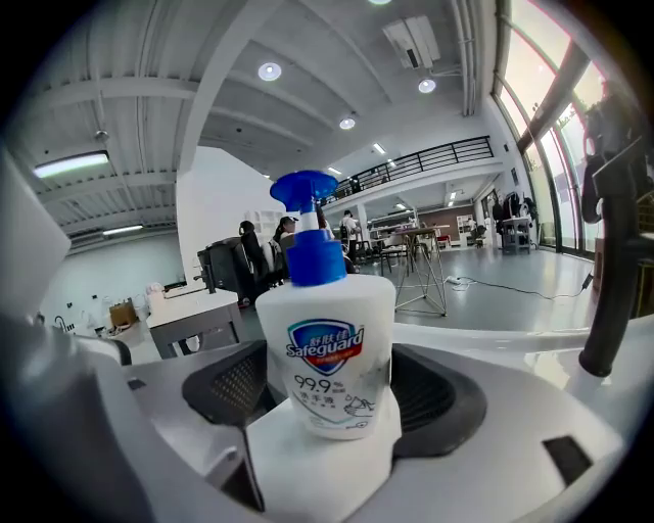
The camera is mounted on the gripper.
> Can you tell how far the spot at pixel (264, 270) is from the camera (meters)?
1.80
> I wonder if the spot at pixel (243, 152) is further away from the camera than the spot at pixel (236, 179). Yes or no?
Yes
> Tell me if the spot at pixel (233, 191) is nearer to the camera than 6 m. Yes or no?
Yes
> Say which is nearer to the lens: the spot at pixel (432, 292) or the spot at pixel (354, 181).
spot at pixel (432, 292)
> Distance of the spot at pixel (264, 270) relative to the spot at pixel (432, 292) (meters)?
1.92
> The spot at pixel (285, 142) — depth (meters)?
5.51
